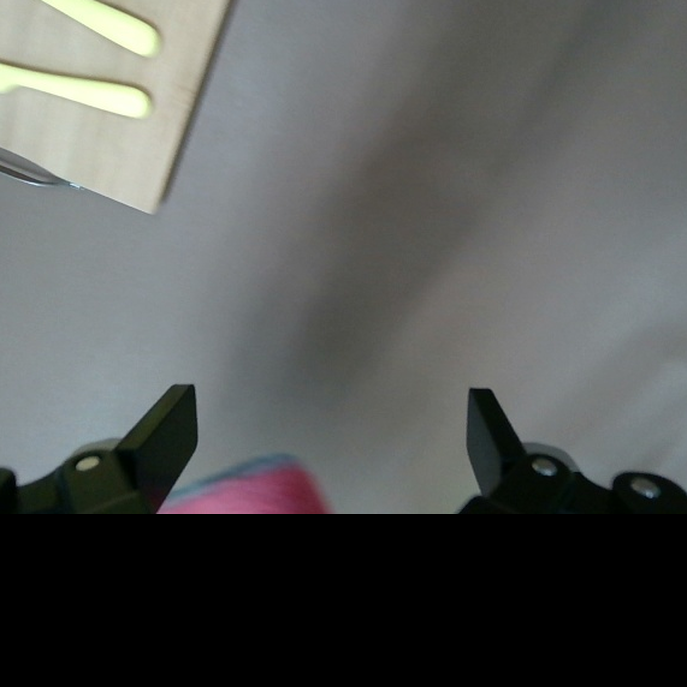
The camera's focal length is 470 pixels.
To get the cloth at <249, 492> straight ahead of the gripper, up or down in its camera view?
down
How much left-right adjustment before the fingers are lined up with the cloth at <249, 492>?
37 mm left
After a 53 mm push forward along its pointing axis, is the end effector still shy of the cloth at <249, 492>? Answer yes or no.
no
